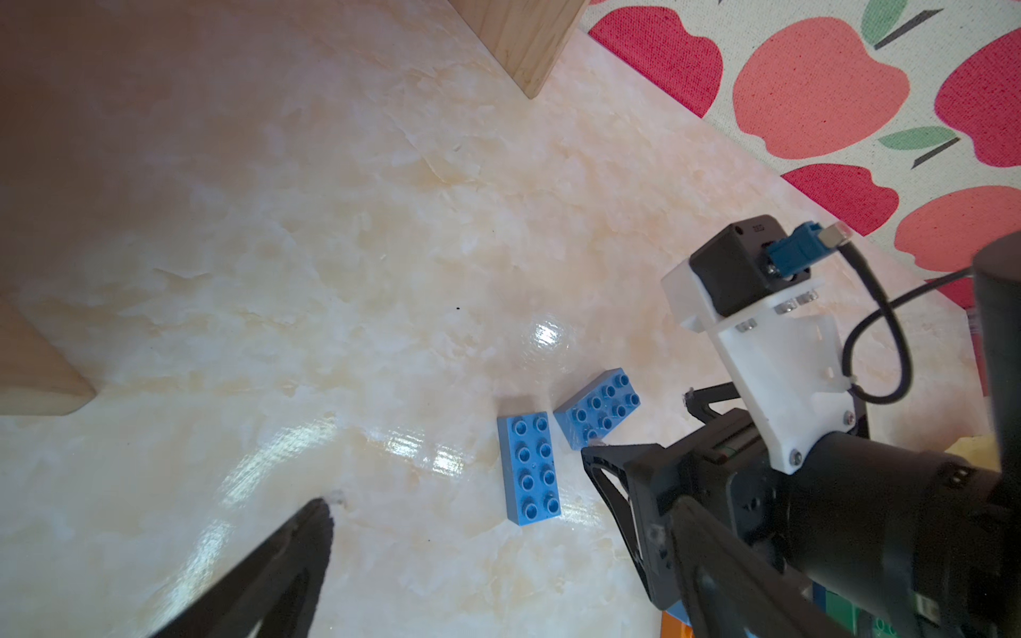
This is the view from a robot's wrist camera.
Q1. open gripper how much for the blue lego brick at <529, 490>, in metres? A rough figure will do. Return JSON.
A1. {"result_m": 0.03}

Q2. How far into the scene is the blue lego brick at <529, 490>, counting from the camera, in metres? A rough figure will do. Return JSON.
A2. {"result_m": 0.23}

